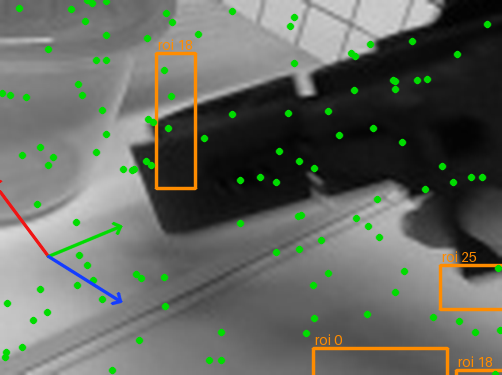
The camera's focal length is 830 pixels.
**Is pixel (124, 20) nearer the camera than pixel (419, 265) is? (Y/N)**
Y

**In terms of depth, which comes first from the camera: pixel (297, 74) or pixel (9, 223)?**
pixel (9, 223)

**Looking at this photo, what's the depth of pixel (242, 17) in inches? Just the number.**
16.6

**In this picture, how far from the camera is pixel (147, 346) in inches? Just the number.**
9.2

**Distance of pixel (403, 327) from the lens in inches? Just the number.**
10.7

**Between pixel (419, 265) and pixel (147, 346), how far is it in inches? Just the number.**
4.6

